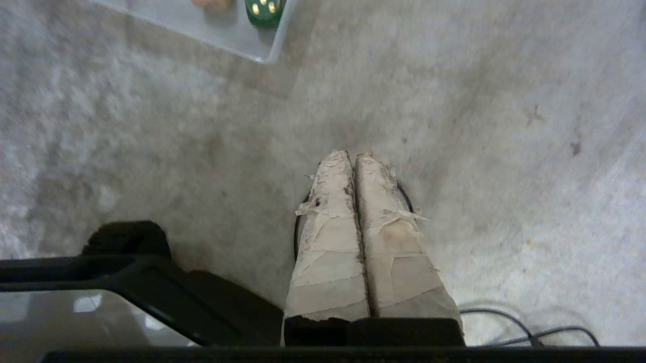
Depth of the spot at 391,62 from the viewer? approximately 481 mm
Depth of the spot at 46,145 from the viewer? approximately 535 mm
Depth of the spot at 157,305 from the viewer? approximately 308 mm
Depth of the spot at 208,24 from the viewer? approximately 485 mm
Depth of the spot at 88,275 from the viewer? approximately 326 mm
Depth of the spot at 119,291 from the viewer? approximately 295 mm
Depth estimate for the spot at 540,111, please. approximately 481 mm
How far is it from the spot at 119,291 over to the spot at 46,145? approximately 400 mm
